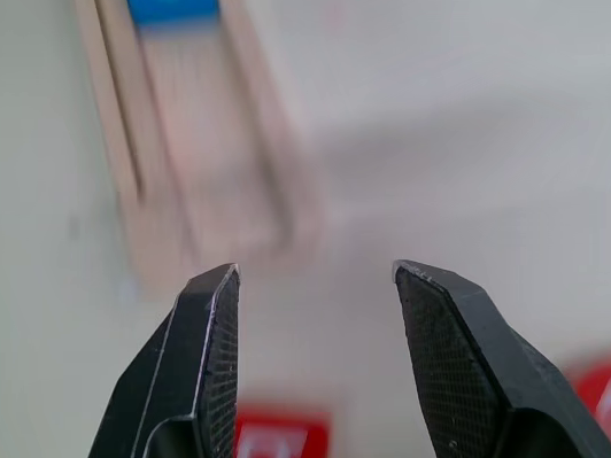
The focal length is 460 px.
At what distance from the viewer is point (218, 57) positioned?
0.526 feet

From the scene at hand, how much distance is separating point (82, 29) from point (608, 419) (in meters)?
0.207

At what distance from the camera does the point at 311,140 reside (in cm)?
15.4

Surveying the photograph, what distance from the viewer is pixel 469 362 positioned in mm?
67

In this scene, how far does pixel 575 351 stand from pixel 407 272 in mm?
75

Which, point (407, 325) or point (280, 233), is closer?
point (407, 325)

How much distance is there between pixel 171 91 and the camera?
154 millimetres

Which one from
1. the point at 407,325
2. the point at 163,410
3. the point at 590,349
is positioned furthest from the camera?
the point at 590,349

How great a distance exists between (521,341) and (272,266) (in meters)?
0.081

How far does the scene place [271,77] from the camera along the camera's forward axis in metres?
0.160

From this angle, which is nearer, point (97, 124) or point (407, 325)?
point (407, 325)

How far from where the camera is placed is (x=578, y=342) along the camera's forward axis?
0.135m

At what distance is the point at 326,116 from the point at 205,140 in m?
0.042

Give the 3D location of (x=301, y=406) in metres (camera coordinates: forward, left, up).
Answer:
(0.118, 0.001, -0.047)

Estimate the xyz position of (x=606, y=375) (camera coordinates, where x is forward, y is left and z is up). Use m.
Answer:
(0.133, -0.086, -0.042)

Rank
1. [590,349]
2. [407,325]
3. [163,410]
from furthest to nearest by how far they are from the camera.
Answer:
[590,349] → [407,325] → [163,410]

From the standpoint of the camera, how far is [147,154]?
14.6cm

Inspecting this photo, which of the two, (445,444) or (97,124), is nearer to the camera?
(445,444)

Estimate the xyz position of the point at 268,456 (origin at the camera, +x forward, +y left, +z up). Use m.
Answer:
(0.115, 0.010, -0.059)

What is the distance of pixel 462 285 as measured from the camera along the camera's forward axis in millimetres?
80

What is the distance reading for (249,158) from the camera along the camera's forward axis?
14.9 centimetres

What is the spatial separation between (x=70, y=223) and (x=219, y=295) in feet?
0.273
